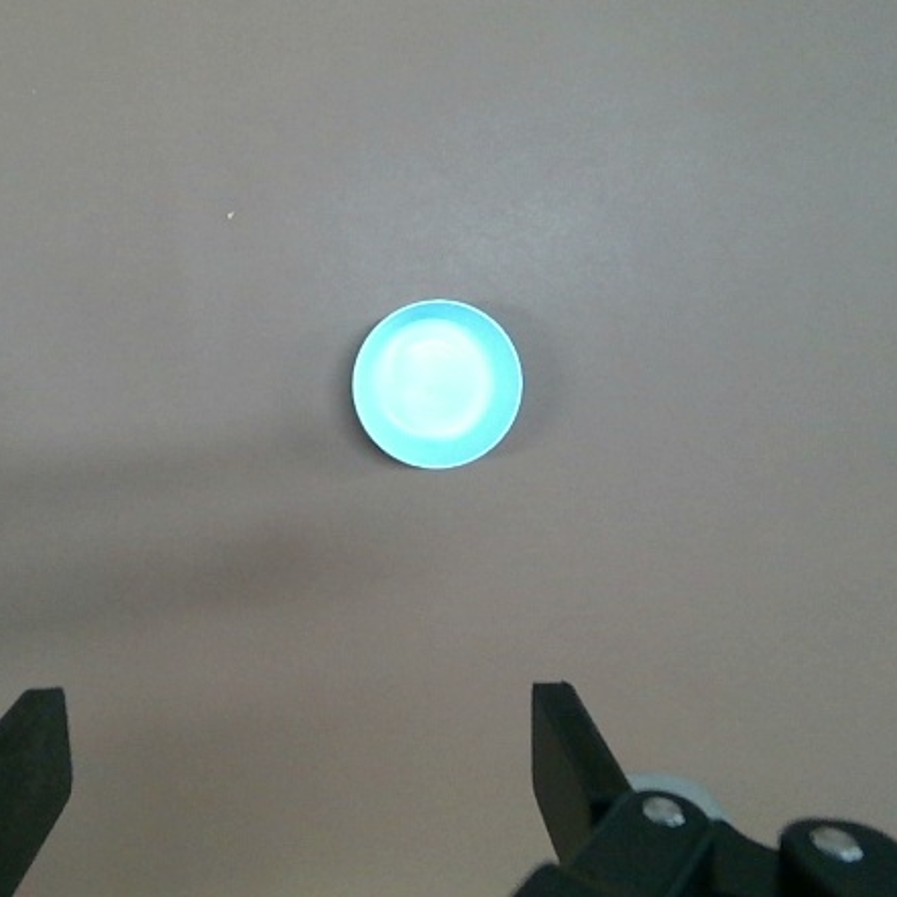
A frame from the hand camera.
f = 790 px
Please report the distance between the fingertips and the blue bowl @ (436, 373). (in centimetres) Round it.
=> about 43 centimetres
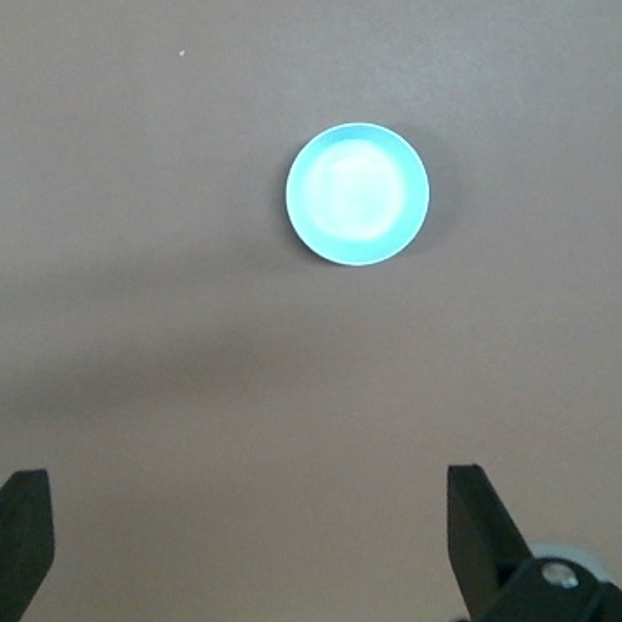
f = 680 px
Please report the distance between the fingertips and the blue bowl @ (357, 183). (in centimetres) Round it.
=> about 44 centimetres
